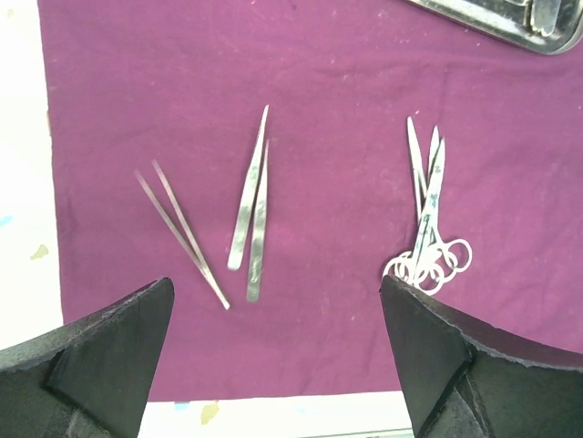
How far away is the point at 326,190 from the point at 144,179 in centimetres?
14.5

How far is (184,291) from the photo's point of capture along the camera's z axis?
0.954ft

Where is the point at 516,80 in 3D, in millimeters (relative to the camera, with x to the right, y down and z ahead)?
(190, -122, 304)

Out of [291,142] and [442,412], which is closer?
[442,412]

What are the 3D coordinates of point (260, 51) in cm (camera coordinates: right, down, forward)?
(-2.8, -13.1, 27.2)

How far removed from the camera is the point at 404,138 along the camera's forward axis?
298mm

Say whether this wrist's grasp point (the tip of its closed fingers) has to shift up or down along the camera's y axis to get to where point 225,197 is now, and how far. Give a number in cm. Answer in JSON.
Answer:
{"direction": "up", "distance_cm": 4.4}

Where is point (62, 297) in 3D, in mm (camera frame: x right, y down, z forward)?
(-187, 60, 279)

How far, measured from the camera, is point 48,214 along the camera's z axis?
0.271m

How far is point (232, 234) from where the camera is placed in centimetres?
29.0

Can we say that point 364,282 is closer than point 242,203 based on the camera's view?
No

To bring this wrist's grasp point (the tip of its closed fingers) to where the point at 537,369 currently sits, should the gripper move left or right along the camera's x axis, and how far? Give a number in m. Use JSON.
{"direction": "right", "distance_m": 0.047}

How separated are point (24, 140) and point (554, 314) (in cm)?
48.6

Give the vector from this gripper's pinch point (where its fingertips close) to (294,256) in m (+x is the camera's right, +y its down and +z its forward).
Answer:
(0.006, 0.005, 0.151)

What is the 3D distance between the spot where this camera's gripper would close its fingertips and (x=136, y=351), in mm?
59

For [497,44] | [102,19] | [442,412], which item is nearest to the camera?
[442,412]

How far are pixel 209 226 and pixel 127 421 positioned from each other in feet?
0.625

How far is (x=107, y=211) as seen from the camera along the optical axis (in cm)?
27.4

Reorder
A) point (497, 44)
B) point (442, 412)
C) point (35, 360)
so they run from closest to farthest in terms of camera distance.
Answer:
point (35, 360), point (442, 412), point (497, 44)

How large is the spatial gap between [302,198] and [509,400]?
23.9 centimetres

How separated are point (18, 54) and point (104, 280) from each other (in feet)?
0.577

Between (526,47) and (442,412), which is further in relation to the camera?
(526,47)

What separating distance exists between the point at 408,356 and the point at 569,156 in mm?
313

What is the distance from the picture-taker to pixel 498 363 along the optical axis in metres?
0.066

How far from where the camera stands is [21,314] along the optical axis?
10.98 inches

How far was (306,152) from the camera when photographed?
0.289 m

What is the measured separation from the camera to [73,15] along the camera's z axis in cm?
25.2
